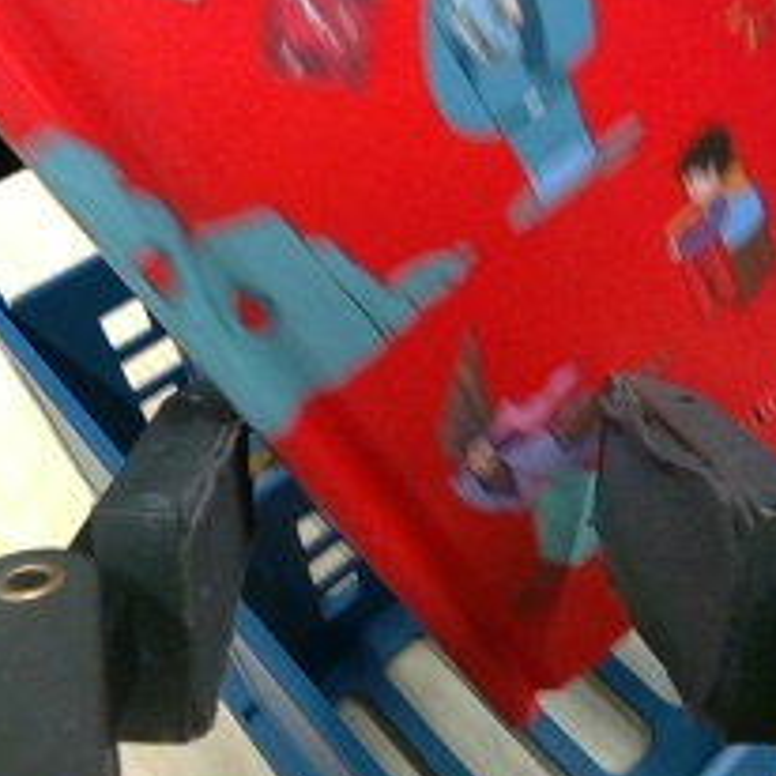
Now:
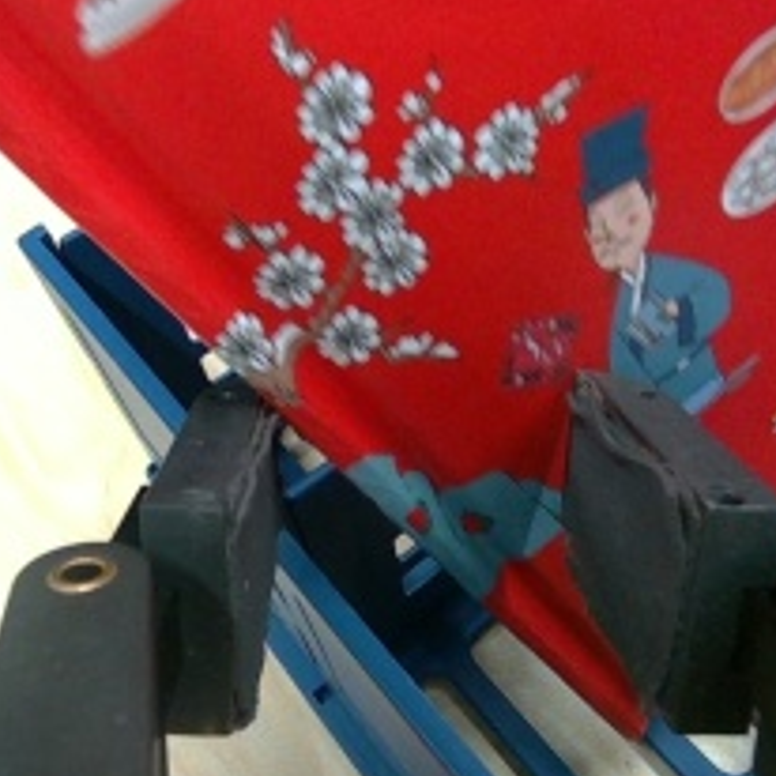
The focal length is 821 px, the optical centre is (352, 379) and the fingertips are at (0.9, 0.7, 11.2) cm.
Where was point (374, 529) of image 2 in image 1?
[293, 552]
